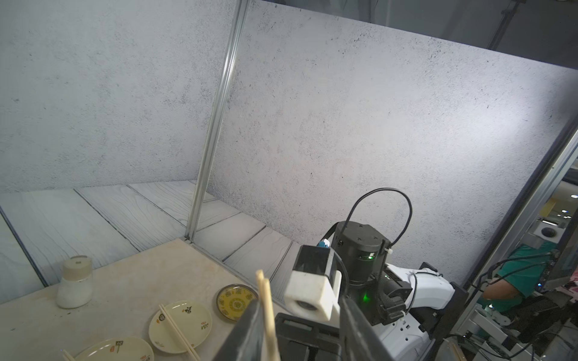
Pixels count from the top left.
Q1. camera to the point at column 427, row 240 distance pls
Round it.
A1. 63 centimetres

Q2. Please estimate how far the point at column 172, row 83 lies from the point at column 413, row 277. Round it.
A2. 81 centimetres

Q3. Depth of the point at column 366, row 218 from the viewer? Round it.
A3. 68 centimetres

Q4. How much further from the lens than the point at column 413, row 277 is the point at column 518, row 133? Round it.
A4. 15 centimetres

